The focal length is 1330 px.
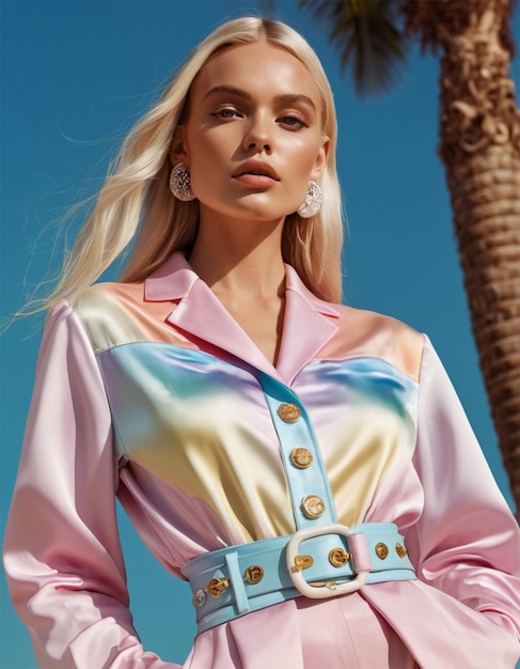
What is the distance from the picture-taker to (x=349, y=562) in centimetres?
264

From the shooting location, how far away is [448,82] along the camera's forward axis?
851cm

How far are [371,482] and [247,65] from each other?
1.02 metres

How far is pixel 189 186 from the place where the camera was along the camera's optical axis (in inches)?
126

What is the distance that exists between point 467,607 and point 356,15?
867 centimetres

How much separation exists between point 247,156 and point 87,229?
19.3 inches

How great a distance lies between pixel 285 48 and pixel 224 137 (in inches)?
12.9

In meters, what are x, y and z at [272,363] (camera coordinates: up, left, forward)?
(-0.07, -0.03, 2.96)

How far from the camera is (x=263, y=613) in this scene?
2.55 m

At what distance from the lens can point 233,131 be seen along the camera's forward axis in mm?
2996

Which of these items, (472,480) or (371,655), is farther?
(472,480)

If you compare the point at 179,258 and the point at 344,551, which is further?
the point at 179,258

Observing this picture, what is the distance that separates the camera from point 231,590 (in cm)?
260

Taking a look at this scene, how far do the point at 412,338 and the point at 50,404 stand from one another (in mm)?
914

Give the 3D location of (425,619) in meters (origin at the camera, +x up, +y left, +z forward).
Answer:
(-0.56, -0.33, 2.63)

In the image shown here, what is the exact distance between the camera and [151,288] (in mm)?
3061

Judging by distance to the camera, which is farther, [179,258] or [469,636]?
[179,258]

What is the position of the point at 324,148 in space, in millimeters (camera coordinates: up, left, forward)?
(471, -162, 3357)

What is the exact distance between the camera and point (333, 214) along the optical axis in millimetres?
3402

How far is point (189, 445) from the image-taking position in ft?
8.80

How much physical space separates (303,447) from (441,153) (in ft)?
19.6
